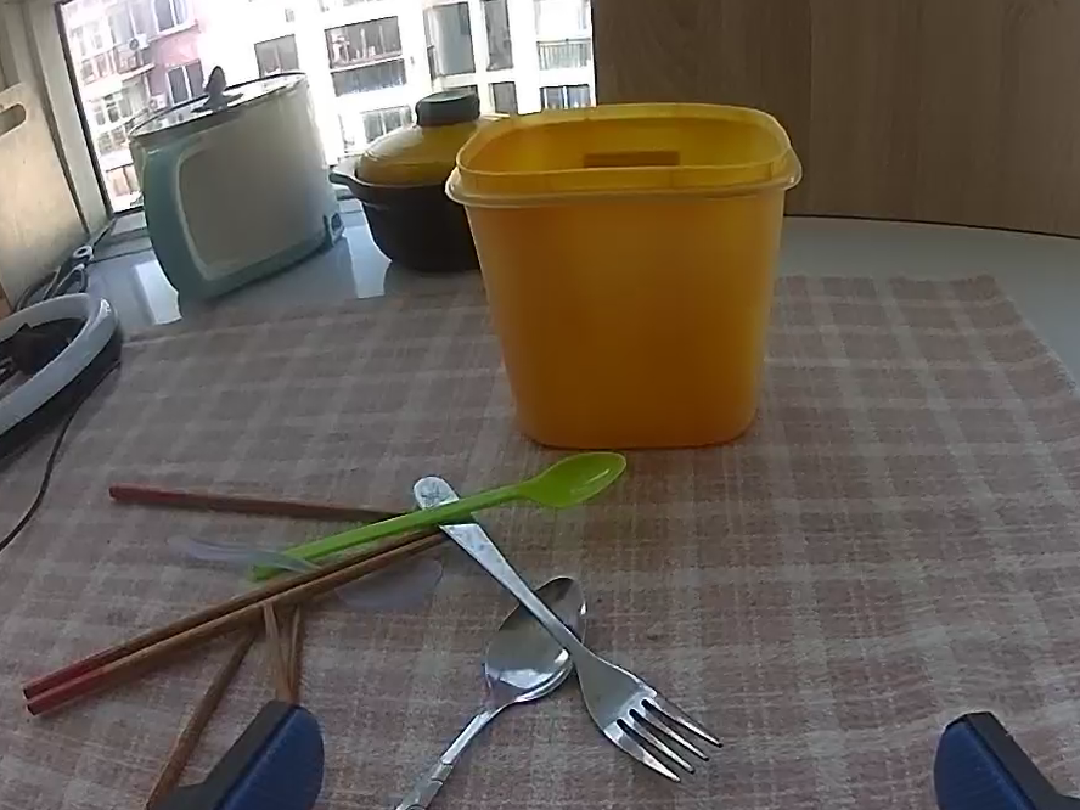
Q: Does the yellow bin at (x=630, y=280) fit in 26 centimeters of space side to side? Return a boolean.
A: true
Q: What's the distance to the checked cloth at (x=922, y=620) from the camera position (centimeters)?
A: 27.4 centimeters
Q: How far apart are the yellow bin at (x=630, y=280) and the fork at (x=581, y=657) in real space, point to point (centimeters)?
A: 14.7 centimeters
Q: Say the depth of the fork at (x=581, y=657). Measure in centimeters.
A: 26.6 centimeters
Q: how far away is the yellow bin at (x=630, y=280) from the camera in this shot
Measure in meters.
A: 0.290 meters
